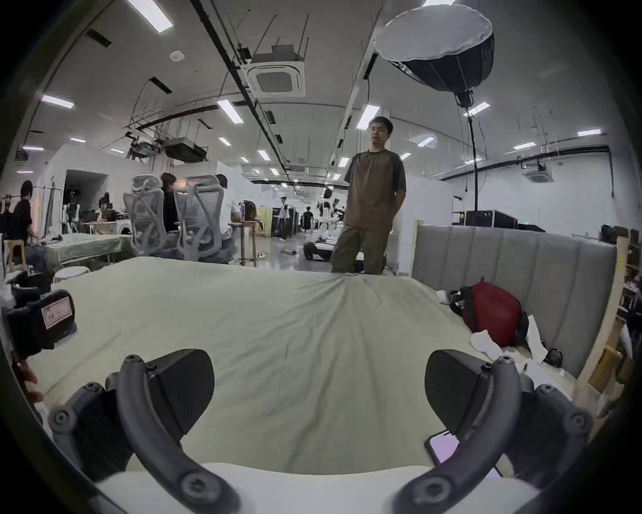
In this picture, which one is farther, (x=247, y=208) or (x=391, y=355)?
(x=247, y=208)

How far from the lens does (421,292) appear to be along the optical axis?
863mm

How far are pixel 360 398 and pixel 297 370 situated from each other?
0.441 ft

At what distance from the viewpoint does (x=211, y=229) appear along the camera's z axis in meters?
1.34

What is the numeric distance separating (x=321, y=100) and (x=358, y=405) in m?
6.89

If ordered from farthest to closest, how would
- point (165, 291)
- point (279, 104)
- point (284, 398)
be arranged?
point (279, 104), point (165, 291), point (284, 398)

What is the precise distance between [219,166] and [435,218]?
6.92 metres

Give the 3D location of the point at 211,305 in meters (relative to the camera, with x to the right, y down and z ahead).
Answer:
(-0.360, 0.158, 0.544)

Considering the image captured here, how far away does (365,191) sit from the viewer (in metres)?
1.31

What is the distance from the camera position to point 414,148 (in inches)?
233.51

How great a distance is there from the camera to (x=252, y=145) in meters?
6.51

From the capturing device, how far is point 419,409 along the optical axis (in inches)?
9.04

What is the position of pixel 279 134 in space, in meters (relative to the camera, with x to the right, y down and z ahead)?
(-1.688, -4.936, 6.547)

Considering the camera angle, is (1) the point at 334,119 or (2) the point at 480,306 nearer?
(2) the point at 480,306

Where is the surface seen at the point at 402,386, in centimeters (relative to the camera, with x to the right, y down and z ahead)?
(15.8, 24.9, 29.2)

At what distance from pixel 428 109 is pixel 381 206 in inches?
234.95

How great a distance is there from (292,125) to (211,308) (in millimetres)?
7620

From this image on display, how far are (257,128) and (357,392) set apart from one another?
24.959 feet

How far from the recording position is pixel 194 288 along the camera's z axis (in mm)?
654

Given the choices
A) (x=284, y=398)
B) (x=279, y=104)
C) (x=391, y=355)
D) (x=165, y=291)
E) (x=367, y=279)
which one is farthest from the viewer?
(x=279, y=104)

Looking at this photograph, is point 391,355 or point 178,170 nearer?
point 391,355

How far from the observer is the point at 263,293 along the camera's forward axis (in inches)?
27.83

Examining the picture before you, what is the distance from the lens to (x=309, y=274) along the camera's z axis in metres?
1.06
